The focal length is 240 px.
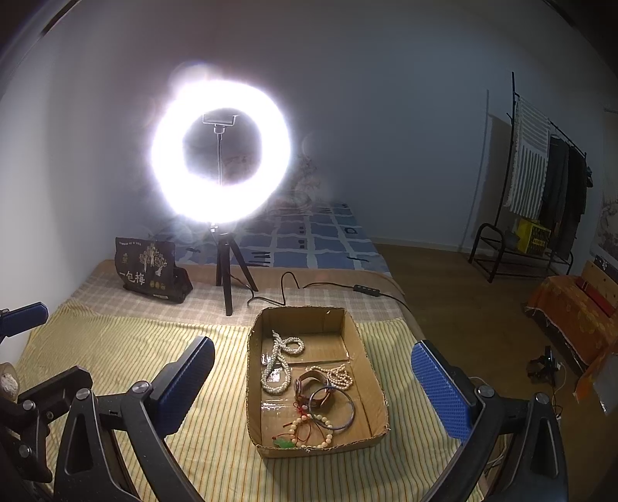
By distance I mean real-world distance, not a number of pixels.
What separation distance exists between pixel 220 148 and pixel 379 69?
5.309 feet

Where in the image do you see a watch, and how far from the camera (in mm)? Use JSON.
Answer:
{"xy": [309, 386], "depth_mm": 351}

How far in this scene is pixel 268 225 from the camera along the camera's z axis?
109.1 centimetres

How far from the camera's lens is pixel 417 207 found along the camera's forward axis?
1.747 metres

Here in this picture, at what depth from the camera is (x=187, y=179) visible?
0.411 m

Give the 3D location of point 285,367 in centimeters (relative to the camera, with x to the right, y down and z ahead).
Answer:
(-4.2, 16.6, 37.2)

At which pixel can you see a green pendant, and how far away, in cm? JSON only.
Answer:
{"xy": [283, 444], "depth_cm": 25.1}

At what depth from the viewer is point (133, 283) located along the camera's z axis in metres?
0.500

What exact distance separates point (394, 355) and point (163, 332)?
469mm

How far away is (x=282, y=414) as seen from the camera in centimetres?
29.8

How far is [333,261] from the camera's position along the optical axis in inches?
31.70

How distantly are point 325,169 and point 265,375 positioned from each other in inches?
61.00

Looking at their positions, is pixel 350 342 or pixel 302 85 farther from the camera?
pixel 302 85

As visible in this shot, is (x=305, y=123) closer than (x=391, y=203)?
Yes

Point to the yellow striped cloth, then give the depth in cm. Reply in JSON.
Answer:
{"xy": [155, 347], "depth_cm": 37.8}

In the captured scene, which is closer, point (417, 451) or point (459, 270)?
point (417, 451)

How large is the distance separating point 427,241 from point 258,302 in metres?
1.779

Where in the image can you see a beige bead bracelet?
(312, 428)

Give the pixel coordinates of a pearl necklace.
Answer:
(278, 363)

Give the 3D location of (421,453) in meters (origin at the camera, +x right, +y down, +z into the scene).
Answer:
(0.160, 0.268, 0.238)

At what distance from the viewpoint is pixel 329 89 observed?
4.340 feet

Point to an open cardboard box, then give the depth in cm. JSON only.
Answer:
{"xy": [253, 386], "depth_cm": 30.4}

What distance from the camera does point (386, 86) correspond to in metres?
1.289
